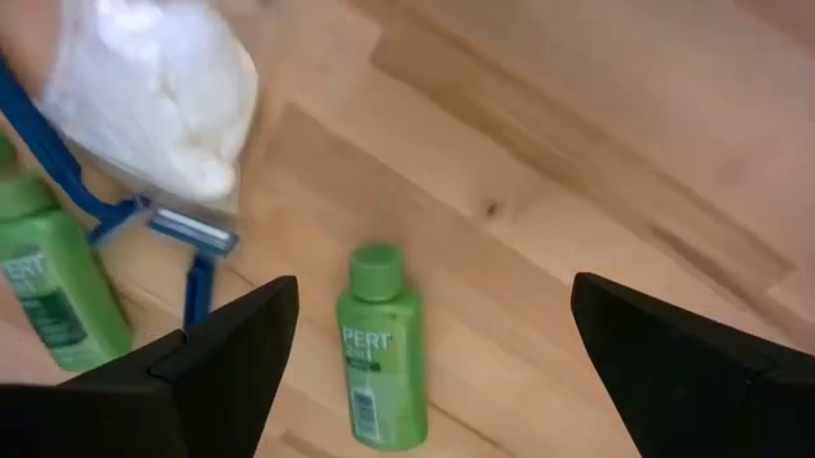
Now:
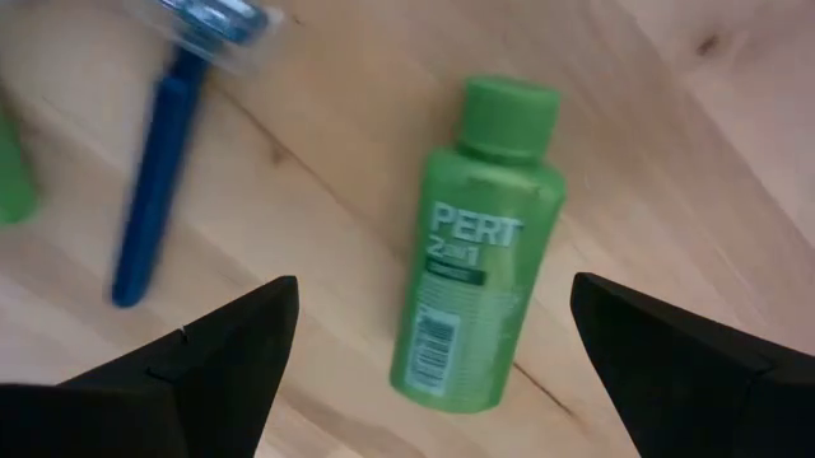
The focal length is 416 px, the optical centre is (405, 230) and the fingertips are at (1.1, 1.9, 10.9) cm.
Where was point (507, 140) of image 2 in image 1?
[372, 292]
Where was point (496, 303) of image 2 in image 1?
[390, 381]
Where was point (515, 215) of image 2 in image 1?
[385, 331]
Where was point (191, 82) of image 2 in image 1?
[206, 270]
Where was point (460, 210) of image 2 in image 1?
[355, 331]
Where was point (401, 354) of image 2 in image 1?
[352, 415]
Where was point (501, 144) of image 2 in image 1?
[369, 294]
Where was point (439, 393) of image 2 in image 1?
[376, 439]
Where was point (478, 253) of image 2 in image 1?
[370, 353]
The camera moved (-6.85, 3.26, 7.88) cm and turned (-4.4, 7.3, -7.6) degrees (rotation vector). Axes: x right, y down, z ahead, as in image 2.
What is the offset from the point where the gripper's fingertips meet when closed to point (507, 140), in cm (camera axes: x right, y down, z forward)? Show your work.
Same point in image 1: (372, 292)
Lens distortion: small
Without the rotation = (372, 292) rotated by (4.4, -7.3, 7.6) degrees = (312, 252)
Shift in x = 312 - 507 = -195 px
Pixels from centre = 312 - 405 = -93 px
Depth = (focal length * move right - pixels from centre * move ahead) / shift = (416 * (-6.85) - (-93) * 7.88) / (-195) = (-2849.6 - (-732.84)) / (-195) = -2116.76 / (-195) = 10.9 cm
Right of the camera = (x - centre x) * depth / focal length = (507 - 405) * 10.9 / 416 = 2.7 cm
Down from the camera = (y - centre y) * depth / focal length = (140 - 230) * 10.9 / 416 = -2.4 cm
Offset = (right, down, depth) - fingertips = (2.7, -2.4, 10.9) - (1.1, 1.9, 10.9) = (1.6, -4.3, 0.0) cm
Between the fingers? no
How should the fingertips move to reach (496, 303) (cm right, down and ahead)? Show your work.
Same point in image 1: (390, 381)
Lens distortion: small
Without the rotation = (390, 381) rotated by (4.4, -7.3, 7.6) degrees = (320, 341)
Shift in x = 320 - 496 = -176 px
Pixels from centre = 320 - 405 = -85 px
Depth = (focal length * move right - pixels from centre * move ahead) / shift = (416 * (-6.85) - (-85) * 7.88) / (-176) = (-2849.6 - (-669.8)) / (-176) = -2179.8 / (-176) = 12.4 cm
Right of the camera = (x - centre x) * depth / focal length = (496 - 405) * 12.4 / 416 = 2.7 cm
Down from the camera = (y - centre y) * depth / focal length = (303 - 230) * 12.4 / 416 = 2.2 cm
Offset = (right, down, depth) - fingertips = (2.7, 2.2, 12.4) - (1.1, 1.9, 10.9) = (1.6, 0.3, 1.5) cm
Between the fingers? maybe
